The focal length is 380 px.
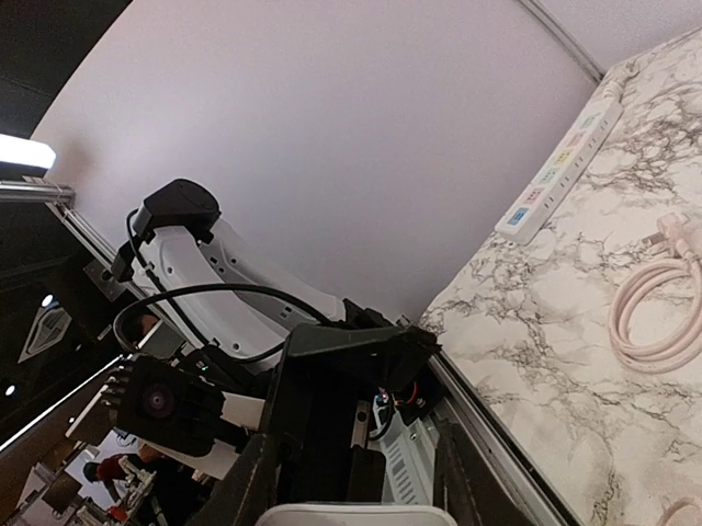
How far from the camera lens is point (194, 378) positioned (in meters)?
0.16

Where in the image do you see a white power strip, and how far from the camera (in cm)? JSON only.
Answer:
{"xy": [555, 181], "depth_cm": 48.3}

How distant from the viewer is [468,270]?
623mm

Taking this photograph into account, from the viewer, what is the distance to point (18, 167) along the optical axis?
0.51 meters

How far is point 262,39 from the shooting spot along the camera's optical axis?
665mm

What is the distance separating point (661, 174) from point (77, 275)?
3.708 ft

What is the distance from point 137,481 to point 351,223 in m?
3.15

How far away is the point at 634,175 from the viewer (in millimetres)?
357

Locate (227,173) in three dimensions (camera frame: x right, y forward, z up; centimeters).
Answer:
(-22.1, 69.6, 16.7)

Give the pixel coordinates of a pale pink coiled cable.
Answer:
[658, 311]

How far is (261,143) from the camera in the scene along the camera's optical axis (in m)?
0.69

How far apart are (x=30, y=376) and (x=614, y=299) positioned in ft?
18.00

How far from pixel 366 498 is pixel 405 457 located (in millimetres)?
251

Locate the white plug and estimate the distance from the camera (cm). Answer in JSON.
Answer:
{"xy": [351, 514], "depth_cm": 6.3}

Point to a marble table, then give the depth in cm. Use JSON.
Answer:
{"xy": [528, 374], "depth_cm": 32.7}

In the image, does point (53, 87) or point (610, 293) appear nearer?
point (610, 293)

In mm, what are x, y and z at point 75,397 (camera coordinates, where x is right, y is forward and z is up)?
(-3652, 4055, -1876)

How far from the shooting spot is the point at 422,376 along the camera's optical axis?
475 millimetres

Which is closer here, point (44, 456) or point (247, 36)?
point (247, 36)

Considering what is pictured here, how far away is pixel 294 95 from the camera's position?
2.241 feet

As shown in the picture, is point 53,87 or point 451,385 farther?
point 53,87
